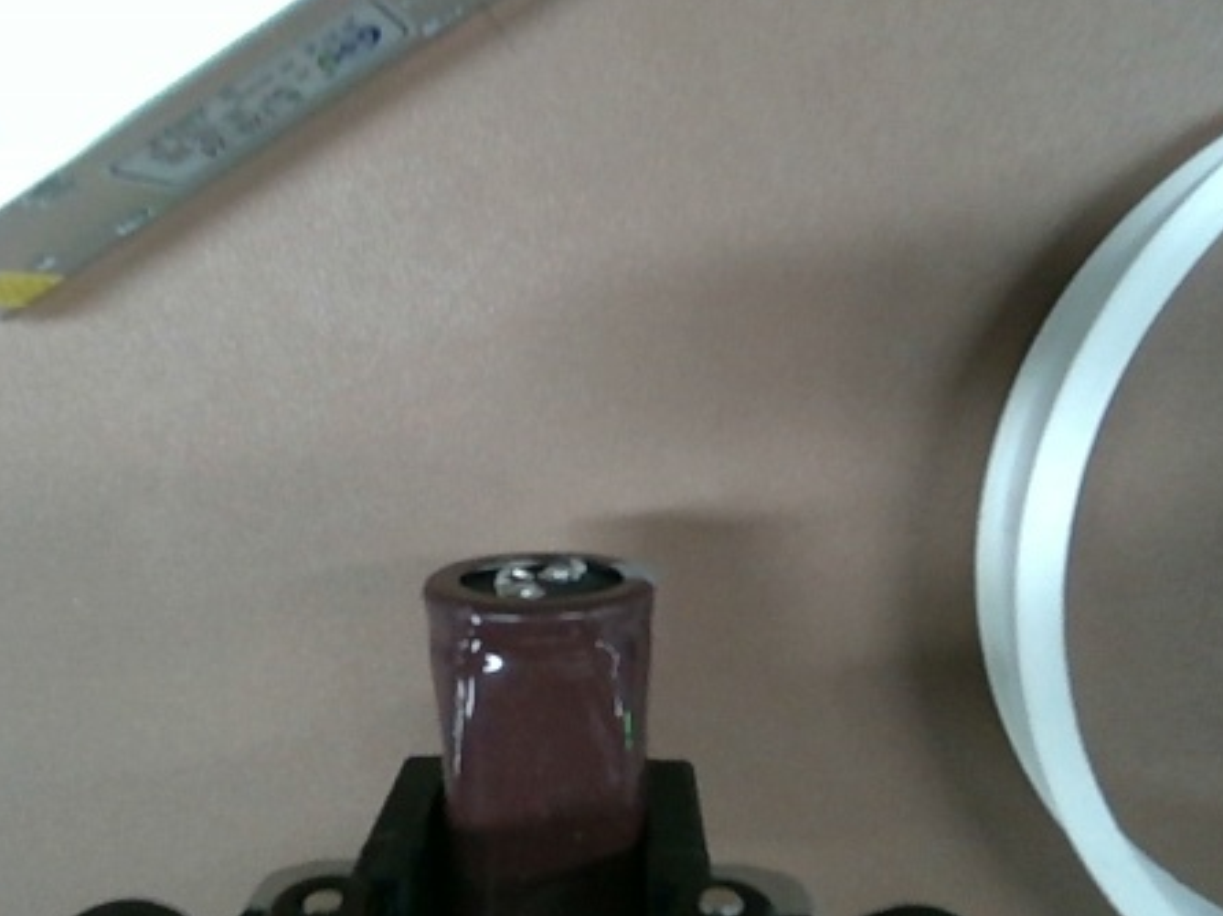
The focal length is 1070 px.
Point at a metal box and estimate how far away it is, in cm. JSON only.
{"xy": [138, 6], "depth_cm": 14.3}
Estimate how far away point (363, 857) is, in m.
0.131
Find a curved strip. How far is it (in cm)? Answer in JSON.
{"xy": [1037, 610], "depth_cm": 15.6}
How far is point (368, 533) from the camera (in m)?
0.191
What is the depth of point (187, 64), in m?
0.144
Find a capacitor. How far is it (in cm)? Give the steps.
Pixel: (538, 804)
Edge pixels: (445, 811), (645, 811)
Apparent span = 645 - 445 = 200 px
Actual span ≈ 2.5 cm
Depth = focal length · actual span / apparent span = 1070 · 2.5 / 200 = 13.4 cm
